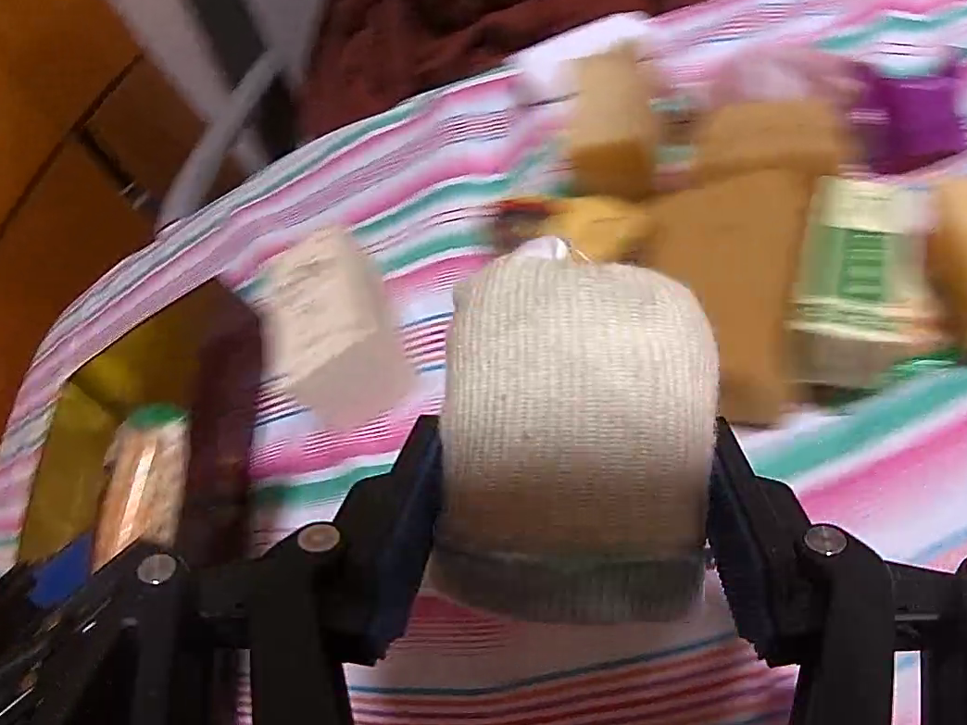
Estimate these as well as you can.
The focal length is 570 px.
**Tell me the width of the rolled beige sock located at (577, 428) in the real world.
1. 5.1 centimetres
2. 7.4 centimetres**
1

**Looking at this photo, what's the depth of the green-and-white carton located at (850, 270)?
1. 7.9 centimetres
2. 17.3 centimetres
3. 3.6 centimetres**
2

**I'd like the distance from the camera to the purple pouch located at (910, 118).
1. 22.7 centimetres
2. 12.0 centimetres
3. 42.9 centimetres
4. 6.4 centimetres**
1

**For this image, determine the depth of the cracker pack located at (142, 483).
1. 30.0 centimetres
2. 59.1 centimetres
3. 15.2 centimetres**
3

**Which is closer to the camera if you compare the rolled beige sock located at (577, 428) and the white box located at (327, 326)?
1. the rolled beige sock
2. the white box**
1

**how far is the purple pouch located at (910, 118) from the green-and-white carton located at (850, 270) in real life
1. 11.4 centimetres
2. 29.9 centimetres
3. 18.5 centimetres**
1

